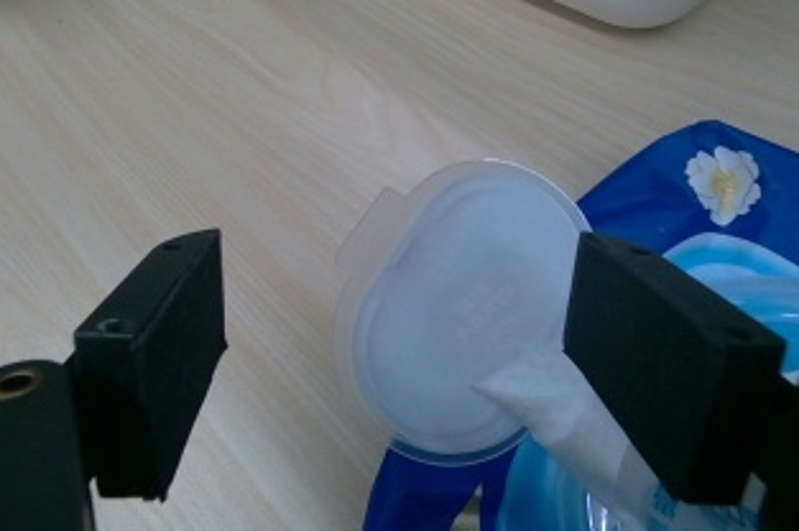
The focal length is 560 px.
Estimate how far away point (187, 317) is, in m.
0.08
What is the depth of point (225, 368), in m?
0.20
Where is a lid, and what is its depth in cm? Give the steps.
Position in the image: (455, 256)
Edge pixels: (408, 456), (484, 162)
Size in pixels = √((484 - 408)² + (456 - 162)²) = 304 px
Actual size ≈ 8.6 cm
Depth = focal length × actual size / size in pixels = 560 × 8.6 / 304 = 15.8 cm
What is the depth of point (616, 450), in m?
0.12
